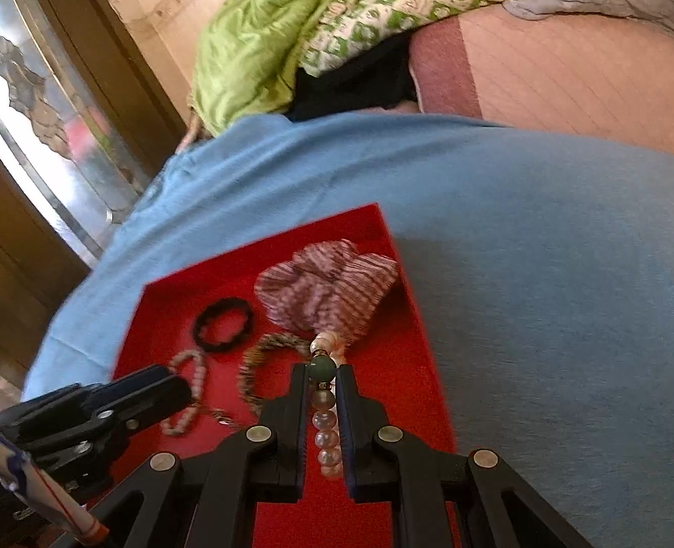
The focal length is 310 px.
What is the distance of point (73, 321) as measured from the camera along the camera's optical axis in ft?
1.142

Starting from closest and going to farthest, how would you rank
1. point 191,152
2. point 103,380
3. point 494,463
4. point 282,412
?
point 494,463, point 282,412, point 103,380, point 191,152

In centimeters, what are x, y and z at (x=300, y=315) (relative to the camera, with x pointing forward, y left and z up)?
(20.0, 2.4, -2.7)

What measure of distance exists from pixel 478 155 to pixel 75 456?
0.405m

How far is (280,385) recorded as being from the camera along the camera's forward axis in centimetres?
18.7

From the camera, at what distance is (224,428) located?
175 mm

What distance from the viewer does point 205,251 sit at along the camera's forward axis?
33.6 cm

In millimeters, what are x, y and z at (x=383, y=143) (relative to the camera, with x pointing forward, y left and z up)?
(385, -63, 174)

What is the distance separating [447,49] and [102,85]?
1004 millimetres

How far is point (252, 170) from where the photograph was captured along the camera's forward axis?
414 millimetres

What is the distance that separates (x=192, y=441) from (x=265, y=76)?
57.1 cm

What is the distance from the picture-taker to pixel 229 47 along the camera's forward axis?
0.468 metres

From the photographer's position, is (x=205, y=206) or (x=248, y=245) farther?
(x=205, y=206)

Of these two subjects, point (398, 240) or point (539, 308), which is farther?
point (398, 240)

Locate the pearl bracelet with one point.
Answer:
(326,429)

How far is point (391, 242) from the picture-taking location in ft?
0.663

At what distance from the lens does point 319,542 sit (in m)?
0.115

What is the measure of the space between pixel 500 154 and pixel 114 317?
1.642ft
